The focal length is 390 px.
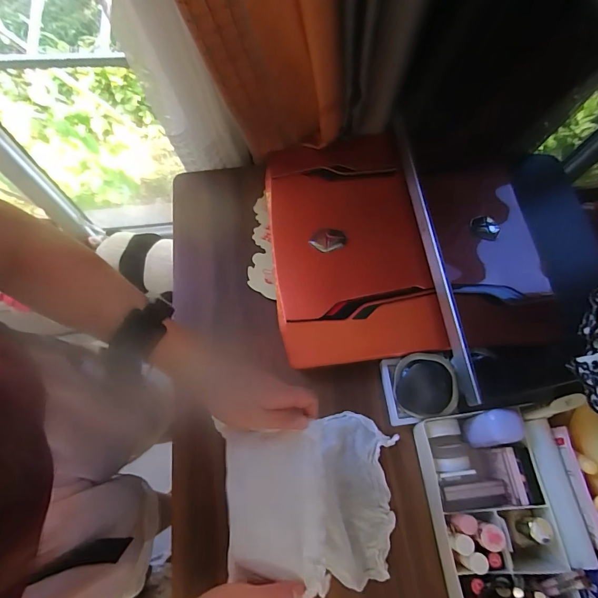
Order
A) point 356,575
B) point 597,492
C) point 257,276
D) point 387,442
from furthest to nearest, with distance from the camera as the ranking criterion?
point 257,276, point 387,442, point 356,575, point 597,492

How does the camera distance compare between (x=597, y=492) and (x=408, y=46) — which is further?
(x=408, y=46)

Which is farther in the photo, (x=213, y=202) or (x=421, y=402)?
(x=213, y=202)

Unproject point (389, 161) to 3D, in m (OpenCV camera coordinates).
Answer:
(0.159, -0.241, 0.680)

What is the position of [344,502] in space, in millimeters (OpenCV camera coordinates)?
(58, 265, 503)

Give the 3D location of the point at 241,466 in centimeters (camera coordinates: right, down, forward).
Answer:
(-5.8, 17.1, 39.6)

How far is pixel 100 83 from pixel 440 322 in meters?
2.014

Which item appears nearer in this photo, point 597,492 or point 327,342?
point 597,492

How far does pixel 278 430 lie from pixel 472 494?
23.9cm

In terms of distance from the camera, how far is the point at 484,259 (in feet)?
2.173

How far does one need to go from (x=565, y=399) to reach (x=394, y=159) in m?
0.458

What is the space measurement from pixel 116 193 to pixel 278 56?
143.6 cm

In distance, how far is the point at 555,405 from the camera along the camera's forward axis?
400mm

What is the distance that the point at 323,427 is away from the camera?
0.535m

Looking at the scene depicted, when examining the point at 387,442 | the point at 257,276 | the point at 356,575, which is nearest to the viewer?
the point at 356,575

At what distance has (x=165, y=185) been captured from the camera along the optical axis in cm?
188.7

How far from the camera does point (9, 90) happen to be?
80.58 inches

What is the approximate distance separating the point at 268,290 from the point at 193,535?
0.351 metres

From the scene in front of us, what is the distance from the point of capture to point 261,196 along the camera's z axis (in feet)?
2.225

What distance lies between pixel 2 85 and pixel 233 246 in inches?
90.07

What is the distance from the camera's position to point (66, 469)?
373 millimetres

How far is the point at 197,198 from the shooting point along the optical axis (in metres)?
0.679

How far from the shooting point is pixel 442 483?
0.452 metres
